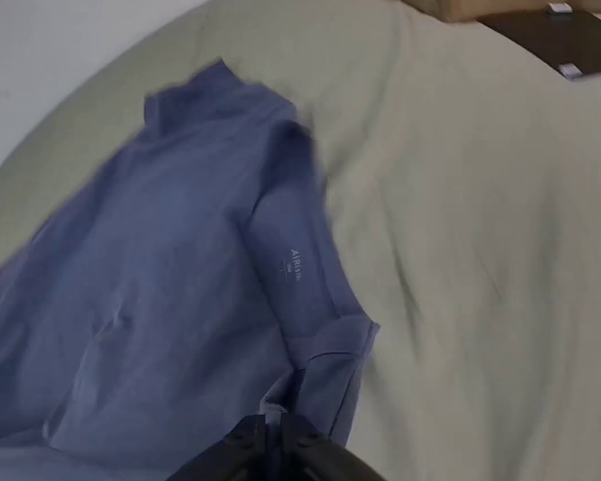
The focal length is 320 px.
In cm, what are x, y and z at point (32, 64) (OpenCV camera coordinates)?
(-72.7, -53.9, 62.4)

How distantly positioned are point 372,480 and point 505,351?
0.494ft

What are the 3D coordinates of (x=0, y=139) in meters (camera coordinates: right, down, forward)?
(-0.957, -0.380, 0.724)

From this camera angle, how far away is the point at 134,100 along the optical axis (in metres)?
0.483

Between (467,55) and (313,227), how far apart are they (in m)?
0.281

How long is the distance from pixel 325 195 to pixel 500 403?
0.194 metres

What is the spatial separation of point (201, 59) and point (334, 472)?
1.861ft

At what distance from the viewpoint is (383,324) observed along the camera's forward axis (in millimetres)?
197

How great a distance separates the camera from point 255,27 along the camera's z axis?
1.562 ft

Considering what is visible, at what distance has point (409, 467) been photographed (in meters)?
0.150

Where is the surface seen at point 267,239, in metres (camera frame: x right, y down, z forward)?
(-0.024, -0.001, 0.237)

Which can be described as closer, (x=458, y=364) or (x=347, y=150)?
(x=458, y=364)

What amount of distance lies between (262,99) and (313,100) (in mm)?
58

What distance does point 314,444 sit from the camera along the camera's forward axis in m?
0.079

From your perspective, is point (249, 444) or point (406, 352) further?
point (406, 352)

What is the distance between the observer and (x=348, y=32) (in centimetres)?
38.3

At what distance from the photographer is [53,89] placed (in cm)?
71.4

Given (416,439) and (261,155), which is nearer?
(416,439)

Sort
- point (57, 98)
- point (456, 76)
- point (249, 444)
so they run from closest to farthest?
point (249, 444) < point (456, 76) < point (57, 98)

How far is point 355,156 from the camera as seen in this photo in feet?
0.883

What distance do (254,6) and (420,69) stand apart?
426 millimetres

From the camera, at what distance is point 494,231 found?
0.670ft

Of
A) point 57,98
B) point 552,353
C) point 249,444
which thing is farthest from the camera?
point 57,98
